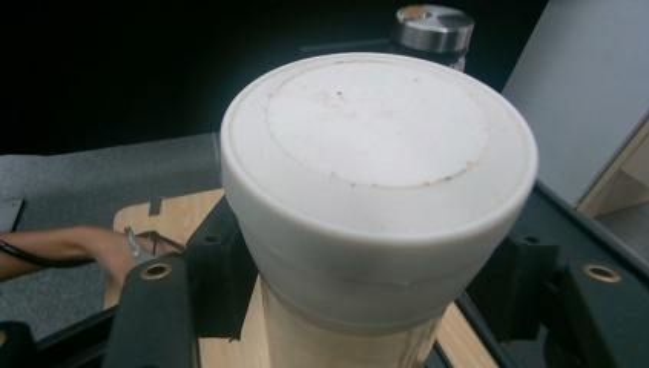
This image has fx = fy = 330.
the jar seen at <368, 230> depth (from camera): 0.05 meters
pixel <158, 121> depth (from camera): 1.49 meters
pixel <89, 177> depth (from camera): 1.54 meters
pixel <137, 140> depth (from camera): 1.52 meters
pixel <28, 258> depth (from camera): 0.42 meters
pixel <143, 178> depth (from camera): 1.56 meters
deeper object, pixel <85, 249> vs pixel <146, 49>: Pixel <146, 49>
